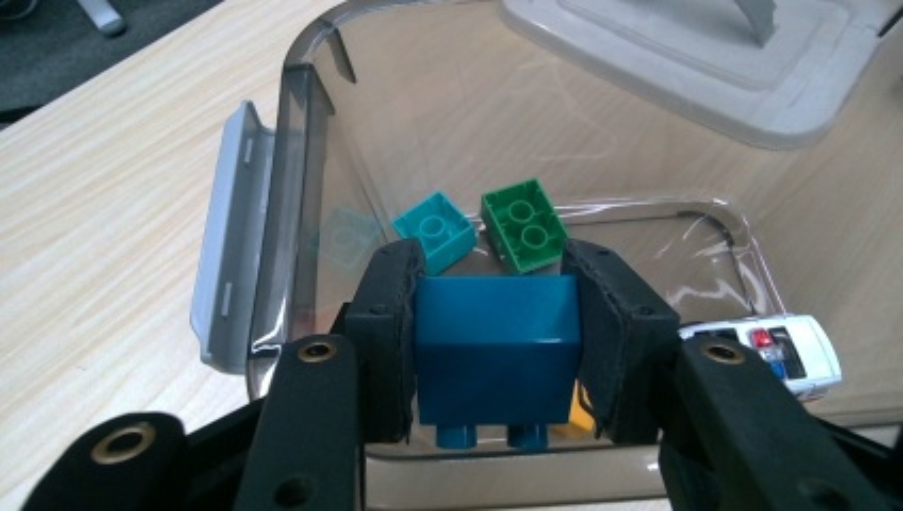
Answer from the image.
Question: Which object, the teal block near (437, 228) or the dark blue plastic building block near (497, 345), has more distance to the camera?
Answer: the teal block

Question: Determine the physical width of the green block near (522, 224). No need to be exact.
Answer: 3 cm

Question: What's the distance from my viewpoint to the white toy car? No need to be exact.
Answer: 19 cm

